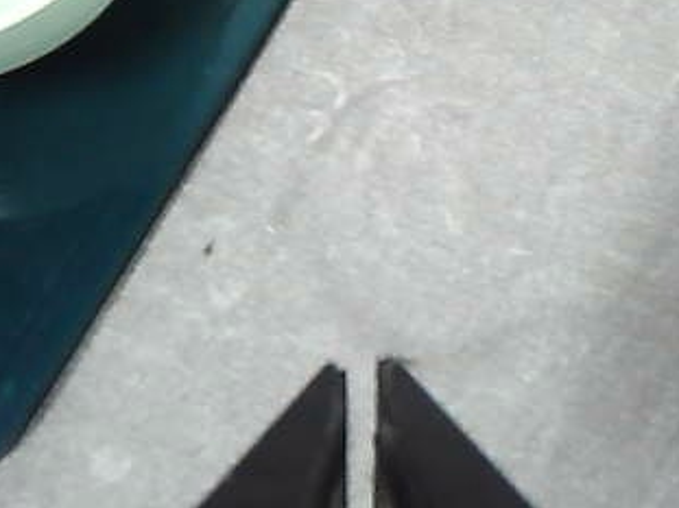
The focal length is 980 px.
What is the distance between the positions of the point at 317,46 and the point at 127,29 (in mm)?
55

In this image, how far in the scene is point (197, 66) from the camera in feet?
0.92

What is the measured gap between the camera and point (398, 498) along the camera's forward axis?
0.10 m

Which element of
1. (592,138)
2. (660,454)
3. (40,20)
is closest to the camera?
(40,20)

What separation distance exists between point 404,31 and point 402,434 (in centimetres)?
19.9

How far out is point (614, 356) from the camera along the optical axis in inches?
10.29

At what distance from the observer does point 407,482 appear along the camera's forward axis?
95 mm

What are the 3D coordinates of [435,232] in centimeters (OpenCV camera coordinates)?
(2.6, -0.6, 27.0)

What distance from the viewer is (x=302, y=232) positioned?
0.888ft

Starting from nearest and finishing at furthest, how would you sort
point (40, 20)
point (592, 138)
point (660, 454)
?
point (40, 20) < point (660, 454) < point (592, 138)

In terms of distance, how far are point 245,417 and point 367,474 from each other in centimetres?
3.4

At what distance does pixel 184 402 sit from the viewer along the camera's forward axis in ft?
0.85

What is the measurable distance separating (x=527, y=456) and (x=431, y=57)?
0.373 feet

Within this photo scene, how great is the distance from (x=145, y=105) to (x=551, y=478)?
0.485ft

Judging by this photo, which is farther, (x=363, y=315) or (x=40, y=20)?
(x=363, y=315)

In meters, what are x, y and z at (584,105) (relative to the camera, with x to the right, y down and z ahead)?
(0.070, -0.042, 0.278)

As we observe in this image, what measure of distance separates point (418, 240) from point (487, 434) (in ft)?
0.18

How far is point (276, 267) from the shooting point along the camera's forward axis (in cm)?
26.9

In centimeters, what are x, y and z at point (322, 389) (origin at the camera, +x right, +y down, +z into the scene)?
(-0.2, 1.6, 11.9)

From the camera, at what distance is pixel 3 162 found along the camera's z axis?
0.898 feet

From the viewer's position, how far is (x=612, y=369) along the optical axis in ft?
0.85

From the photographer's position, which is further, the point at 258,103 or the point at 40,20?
the point at 258,103
